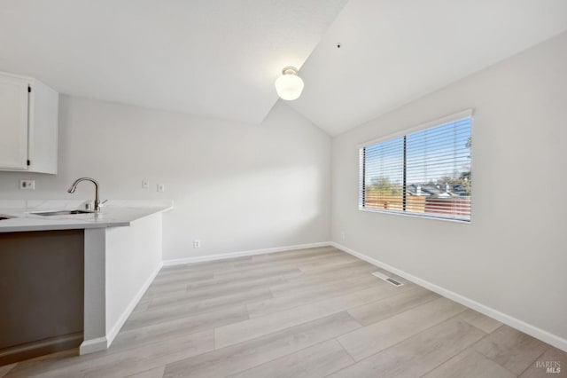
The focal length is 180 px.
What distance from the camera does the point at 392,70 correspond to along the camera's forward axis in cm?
211

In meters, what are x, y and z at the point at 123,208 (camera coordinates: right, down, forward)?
(-1.82, 0.23, 2.04)

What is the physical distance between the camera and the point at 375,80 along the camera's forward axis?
2312mm

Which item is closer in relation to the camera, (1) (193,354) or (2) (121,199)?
(1) (193,354)

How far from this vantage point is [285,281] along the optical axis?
2.27m

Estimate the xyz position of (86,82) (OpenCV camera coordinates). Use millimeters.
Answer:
(-2271, -1220, 2057)

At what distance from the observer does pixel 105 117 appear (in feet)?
7.91

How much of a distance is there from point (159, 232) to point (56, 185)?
129 centimetres

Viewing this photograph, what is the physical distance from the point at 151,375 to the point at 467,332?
7.78 ft

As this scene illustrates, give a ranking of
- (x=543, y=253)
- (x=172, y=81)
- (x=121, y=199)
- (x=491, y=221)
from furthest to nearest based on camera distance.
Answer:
(x=121, y=199) > (x=172, y=81) > (x=491, y=221) > (x=543, y=253)

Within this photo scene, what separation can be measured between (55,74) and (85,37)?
87 centimetres

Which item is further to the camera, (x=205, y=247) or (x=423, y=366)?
(x=205, y=247)

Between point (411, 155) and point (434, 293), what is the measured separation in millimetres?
1702

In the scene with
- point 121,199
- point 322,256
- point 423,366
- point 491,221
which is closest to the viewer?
point 423,366

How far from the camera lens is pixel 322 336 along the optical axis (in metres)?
1.42

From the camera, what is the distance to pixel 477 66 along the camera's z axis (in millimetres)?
1761

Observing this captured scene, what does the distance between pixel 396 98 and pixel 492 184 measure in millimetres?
1465

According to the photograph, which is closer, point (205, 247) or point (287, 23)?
point (287, 23)

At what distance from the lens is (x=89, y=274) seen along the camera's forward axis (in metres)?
1.24

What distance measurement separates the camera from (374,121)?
2.92 m

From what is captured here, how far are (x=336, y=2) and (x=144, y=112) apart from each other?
2.73m

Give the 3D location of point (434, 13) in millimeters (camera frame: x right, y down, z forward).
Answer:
(1297, -1502, 1532)

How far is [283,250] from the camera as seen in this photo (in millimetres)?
3412
